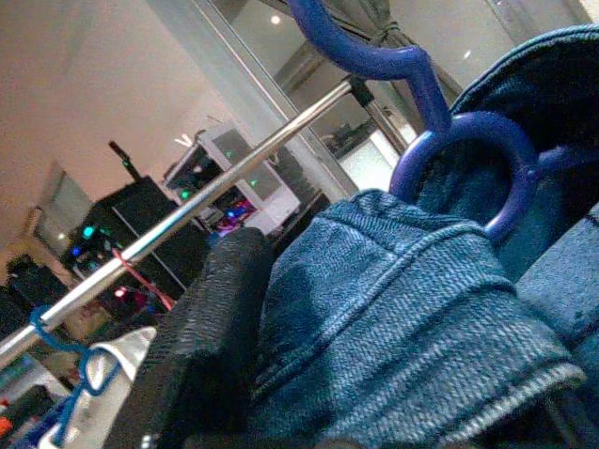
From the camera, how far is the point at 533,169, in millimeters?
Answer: Seen from the camera, the point at 533,169 lies at a depth of 98 mm.
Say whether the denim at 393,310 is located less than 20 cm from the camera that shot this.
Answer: yes
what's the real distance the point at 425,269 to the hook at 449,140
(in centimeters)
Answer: distance from the point at 425,269 to the hook at 449,140 is roughly 4.3 cm
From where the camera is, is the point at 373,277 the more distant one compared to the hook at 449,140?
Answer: no
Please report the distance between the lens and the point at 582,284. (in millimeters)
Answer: Along the camera's viewing axis, the point at 582,284 is 84 mm out.
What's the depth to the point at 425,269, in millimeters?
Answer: The camera sees the point at 425,269 at a depth of 68 mm.
